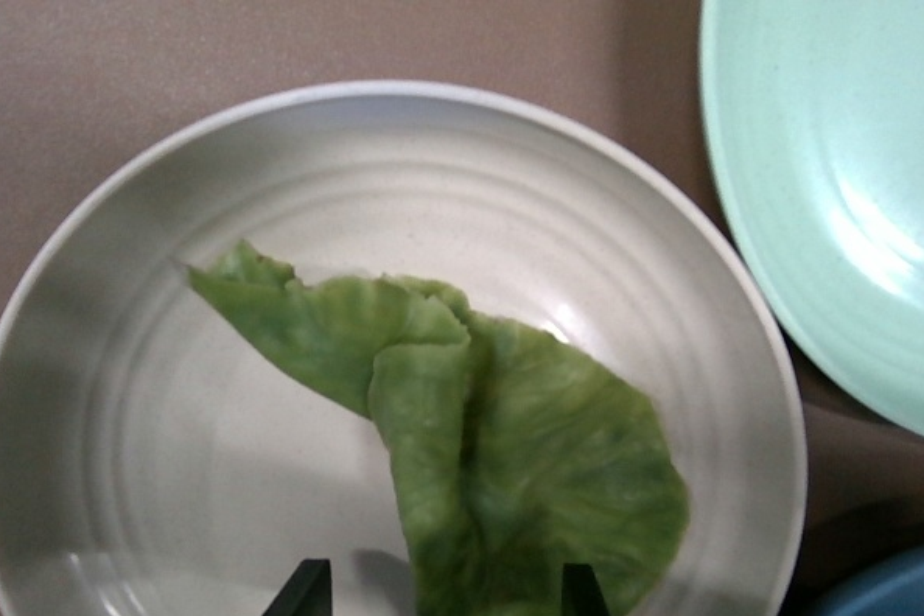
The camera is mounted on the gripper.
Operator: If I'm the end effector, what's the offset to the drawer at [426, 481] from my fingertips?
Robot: drawer not found
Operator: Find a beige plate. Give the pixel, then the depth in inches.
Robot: [129, 467], 6.1 in
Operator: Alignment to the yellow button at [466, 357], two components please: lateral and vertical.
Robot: no yellow button visible
